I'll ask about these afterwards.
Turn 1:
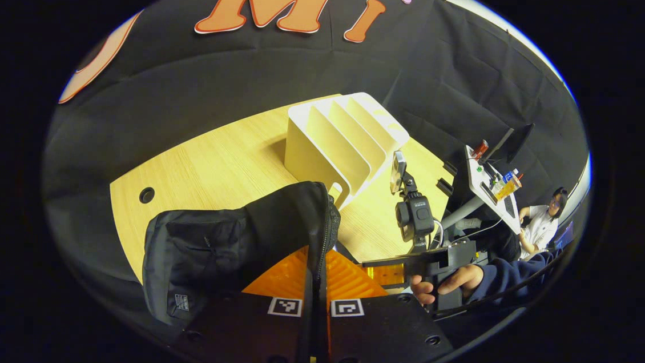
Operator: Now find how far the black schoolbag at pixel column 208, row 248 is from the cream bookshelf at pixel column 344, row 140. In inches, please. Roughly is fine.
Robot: about 15 inches
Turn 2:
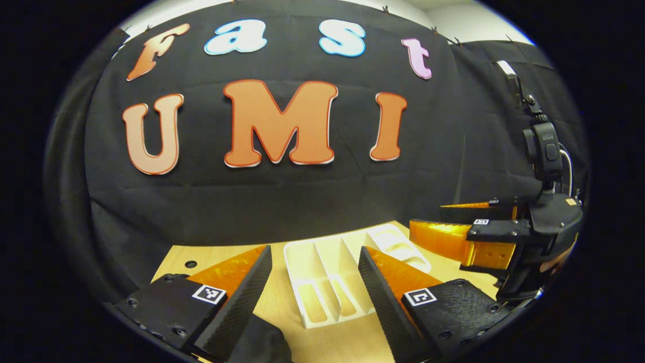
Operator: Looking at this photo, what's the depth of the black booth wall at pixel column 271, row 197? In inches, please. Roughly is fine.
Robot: about 25 inches
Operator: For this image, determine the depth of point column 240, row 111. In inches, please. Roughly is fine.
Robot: about 19 inches
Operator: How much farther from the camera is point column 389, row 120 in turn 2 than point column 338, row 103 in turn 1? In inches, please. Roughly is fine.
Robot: 7 inches
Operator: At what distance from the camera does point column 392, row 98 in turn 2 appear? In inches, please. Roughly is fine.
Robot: about 24 inches
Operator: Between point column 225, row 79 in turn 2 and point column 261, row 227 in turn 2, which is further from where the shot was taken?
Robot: point column 261, row 227 in turn 2
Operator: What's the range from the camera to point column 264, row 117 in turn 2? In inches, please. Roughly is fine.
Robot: about 20 inches
